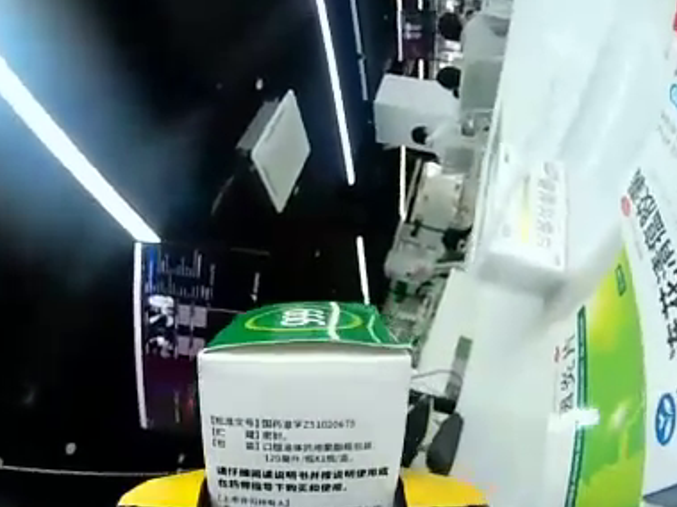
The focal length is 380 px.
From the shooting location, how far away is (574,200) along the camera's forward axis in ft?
0.89

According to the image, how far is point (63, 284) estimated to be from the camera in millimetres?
1925

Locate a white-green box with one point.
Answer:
(610, 425)

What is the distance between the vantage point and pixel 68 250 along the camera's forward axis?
191.6cm

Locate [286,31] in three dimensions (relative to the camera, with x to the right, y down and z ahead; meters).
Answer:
(-0.448, -2.297, 3.365)

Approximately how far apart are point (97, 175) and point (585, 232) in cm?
199.9

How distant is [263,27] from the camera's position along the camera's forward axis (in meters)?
3.08

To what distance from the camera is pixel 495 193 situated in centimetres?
30.9

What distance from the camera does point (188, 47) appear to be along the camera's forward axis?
2.43 metres

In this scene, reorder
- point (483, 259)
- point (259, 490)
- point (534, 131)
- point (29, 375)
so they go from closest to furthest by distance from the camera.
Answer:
point (259, 490) < point (483, 259) < point (534, 131) < point (29, 375)

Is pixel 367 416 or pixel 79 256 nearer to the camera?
pixel 367 416

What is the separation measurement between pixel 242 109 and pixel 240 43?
0.63 metres

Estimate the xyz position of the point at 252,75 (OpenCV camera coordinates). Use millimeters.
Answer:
(-733, -1667, 3162)

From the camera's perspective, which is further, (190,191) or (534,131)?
(190,191)

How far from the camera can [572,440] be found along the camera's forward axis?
0.12 m

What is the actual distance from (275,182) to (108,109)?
6.169 feet

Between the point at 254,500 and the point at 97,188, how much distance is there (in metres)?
2.02

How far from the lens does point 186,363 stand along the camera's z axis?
94.1cm
